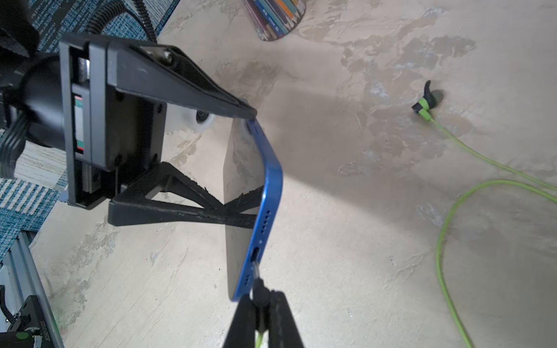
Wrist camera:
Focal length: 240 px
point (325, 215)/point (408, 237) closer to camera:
point (408, 237)
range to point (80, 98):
13.0 centimeters
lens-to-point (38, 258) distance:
46.6 centimeters
